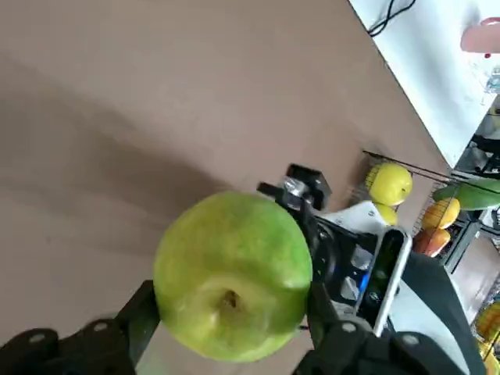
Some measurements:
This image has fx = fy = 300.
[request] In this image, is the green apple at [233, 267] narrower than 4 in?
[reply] yes
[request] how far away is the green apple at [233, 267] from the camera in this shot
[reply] 12.1 cm
